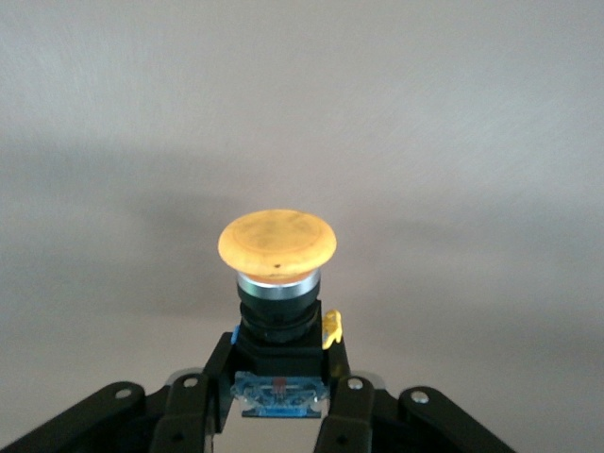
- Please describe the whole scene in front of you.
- Two black gripper arms reach in from the bottom of the view, with a yellow-orange mushroom-head push button between them. Below its silver collar and black body are a clear blue part and a small yellow tab. The background is a smooth grey surface with soft, blurry shadows and nothing else on it.
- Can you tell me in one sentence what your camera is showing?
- A yellow-orange mushroom-shaped push button with a silver collar and a black body sits between black gripper fingers, in front of a plain grey surface.
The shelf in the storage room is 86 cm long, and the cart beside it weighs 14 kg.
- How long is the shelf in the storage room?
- 86 cm
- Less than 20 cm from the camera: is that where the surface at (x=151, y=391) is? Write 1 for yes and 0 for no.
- 0
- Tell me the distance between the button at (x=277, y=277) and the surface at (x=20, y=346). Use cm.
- about 24.5 cm
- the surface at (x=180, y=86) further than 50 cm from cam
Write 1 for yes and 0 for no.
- 0
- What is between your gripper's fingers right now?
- A mushroom-shaped push button
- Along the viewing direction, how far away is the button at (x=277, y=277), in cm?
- about 11.6 cm
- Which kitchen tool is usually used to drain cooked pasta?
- A colander
